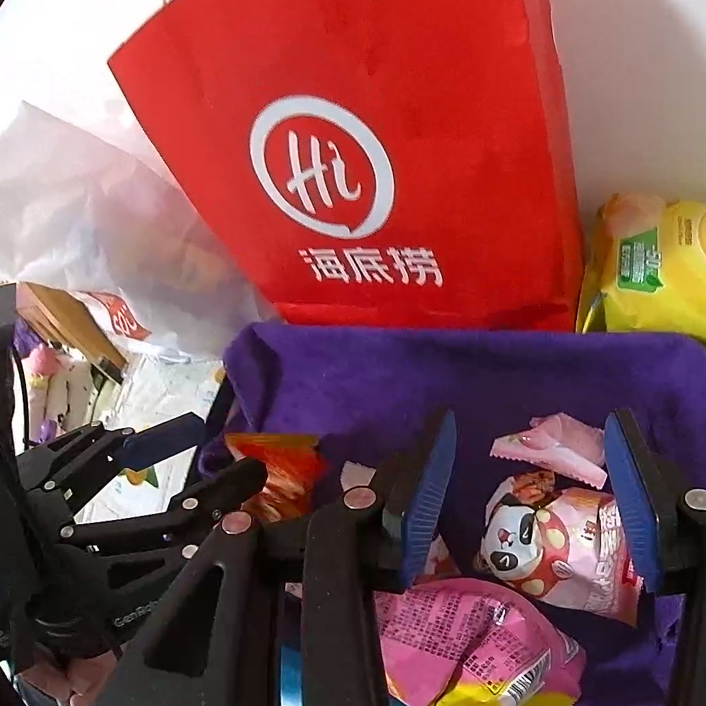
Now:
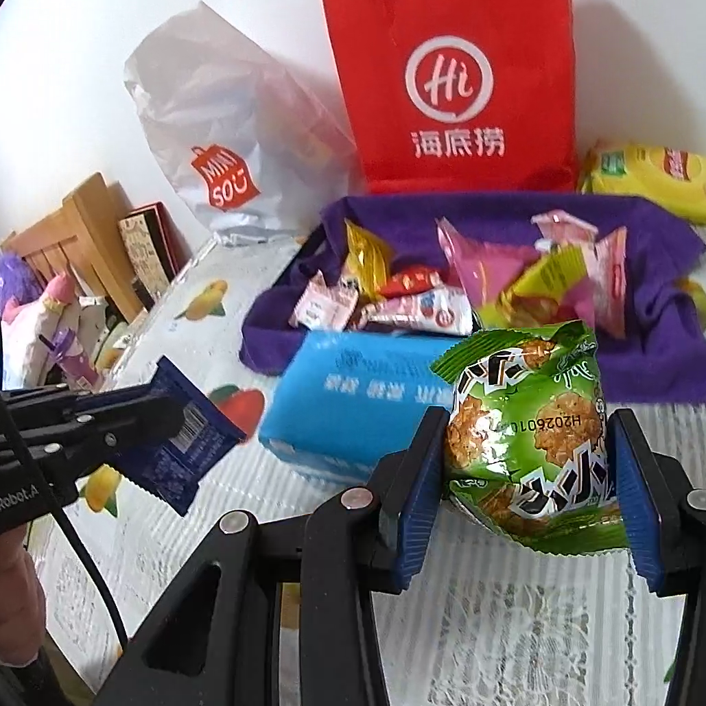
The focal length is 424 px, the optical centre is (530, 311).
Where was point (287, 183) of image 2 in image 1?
[175, 320]
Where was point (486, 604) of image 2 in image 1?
out of view
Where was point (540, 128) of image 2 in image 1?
[501, 247]
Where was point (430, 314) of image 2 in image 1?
hidden
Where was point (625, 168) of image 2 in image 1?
[658, 273]
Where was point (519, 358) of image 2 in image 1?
moved
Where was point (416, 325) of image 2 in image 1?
hidden
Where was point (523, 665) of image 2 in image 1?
out of view
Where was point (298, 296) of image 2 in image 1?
hidden
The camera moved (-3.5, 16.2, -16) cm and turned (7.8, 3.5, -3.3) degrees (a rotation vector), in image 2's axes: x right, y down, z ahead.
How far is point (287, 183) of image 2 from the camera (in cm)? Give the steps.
In image 1: (175, 320)
Lens distortion: too large to triangulate
Depth ~ 39.0 cm
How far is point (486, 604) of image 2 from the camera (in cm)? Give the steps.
In image 1: out of view, so can't triangulate
Depth ~ 18.3 cm
